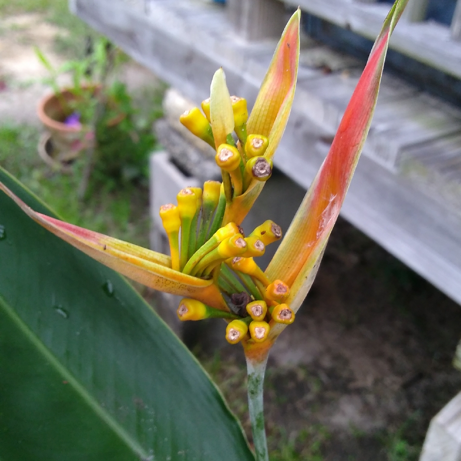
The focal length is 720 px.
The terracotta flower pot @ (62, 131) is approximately 0.24 metres in width.
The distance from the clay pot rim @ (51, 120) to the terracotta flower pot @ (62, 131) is 0.07 metres.
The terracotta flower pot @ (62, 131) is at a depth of 2.49 metres.
